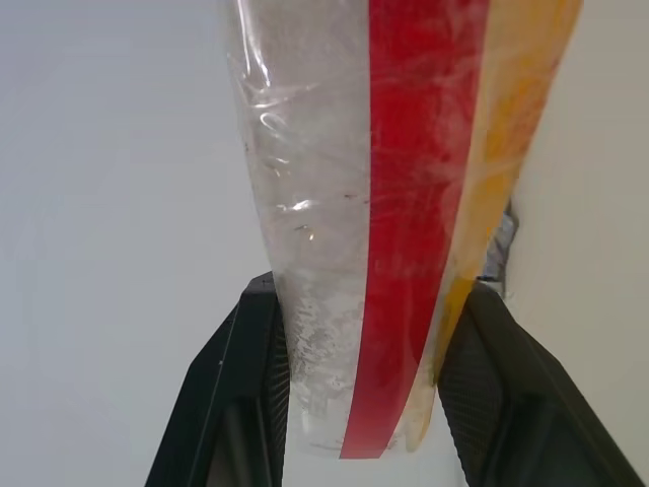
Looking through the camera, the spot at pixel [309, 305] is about 7.2 cm away.
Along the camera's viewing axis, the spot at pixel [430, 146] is 5.7 cm out.
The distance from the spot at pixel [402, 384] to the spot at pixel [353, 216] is 3.9 cm.
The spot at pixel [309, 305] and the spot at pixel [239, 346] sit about 1.4 cm from each other.
